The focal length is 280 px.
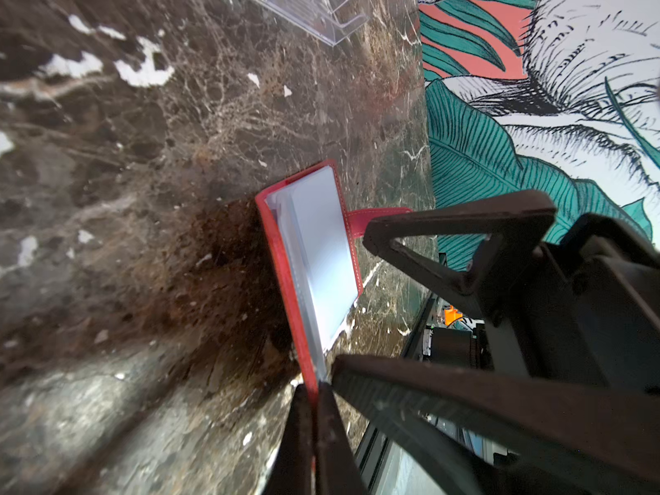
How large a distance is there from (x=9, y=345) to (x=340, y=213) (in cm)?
16.1

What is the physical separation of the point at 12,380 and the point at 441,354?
16.32 inches

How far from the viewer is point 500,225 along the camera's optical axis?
0.407ft

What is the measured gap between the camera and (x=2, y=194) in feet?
0.204

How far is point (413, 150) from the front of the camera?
43.6cm

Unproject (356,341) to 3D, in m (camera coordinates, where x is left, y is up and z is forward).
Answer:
(-0.021, -0.074, 0.238)

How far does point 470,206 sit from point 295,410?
10.7cm

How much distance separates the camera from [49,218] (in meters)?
0.070

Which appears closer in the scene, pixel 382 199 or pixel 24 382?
pixel 24 382

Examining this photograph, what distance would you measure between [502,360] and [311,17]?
0.223 metres

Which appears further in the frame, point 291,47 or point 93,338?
point 291,47

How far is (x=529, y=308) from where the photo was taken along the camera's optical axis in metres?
0.135

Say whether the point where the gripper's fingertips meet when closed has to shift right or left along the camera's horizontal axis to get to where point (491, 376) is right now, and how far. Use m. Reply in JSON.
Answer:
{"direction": "right", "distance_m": 0.047}

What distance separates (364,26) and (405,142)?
16.0 centimetres

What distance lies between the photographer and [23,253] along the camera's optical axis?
2.58 inches

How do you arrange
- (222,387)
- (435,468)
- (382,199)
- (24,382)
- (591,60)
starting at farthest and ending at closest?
(591,60) > (382,199) > (222,387) > (435,468) > (24,382)

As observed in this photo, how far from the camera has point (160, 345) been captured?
0.095 meters

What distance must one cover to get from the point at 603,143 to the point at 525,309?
0.568m

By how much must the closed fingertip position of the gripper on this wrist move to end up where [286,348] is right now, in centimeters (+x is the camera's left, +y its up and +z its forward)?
(1.8, -0.4, 5.8)

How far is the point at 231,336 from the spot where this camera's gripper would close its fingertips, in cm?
4.6

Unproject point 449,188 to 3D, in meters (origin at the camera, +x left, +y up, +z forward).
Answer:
(-0.264, 0.125, 0.639)

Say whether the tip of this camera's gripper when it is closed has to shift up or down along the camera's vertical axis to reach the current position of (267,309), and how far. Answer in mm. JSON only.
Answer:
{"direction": "up", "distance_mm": 19}

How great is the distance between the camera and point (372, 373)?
81mm

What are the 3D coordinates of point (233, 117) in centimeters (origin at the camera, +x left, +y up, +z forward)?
(4.6, 5.7, 12.6)

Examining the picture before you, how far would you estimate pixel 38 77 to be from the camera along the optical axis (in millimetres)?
68

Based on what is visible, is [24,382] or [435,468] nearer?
[24,382]

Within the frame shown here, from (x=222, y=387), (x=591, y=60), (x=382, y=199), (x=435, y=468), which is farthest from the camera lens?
(x=591, y=60)
